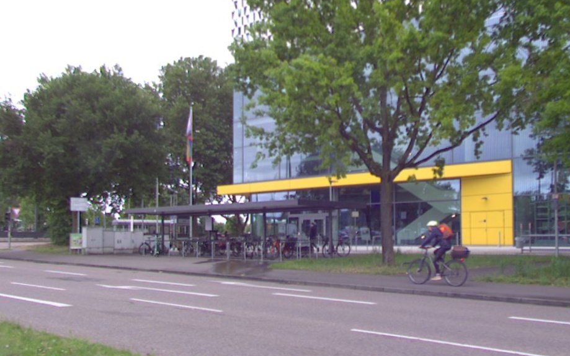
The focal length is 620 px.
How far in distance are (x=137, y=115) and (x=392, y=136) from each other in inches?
777

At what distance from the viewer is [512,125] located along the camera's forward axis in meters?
21.4

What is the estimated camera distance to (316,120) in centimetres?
2143

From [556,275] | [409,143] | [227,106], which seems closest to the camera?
[556,275]

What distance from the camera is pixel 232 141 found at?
70806 millimetres

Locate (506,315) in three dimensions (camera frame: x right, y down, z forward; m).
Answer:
(4.14, 2.50, 11.26)

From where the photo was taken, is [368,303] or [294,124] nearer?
[368,303]

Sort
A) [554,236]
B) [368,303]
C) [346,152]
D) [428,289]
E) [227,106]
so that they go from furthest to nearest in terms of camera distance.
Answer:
[227,106], [554,236], [346,152], [428,289], [368,303]

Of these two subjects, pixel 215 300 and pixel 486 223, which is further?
pixel 486 223

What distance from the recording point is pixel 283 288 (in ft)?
60.6

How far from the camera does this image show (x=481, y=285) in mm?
17333

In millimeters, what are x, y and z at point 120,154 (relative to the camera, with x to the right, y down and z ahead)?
(-9361, -1316, 36144)

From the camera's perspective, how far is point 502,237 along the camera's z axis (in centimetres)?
3624

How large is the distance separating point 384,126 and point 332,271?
5.72m

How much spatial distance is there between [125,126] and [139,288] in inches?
866

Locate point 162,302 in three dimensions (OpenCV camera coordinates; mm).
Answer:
(-2516, 2504, 12814)

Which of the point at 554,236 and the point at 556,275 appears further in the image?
the point at 554,236

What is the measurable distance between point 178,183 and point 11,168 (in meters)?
30.6

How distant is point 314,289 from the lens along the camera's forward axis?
1799 cm

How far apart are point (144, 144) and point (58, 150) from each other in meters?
4.90

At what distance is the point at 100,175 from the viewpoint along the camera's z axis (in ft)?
118

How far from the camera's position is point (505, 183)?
3660 centimetres

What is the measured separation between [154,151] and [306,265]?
16.5m
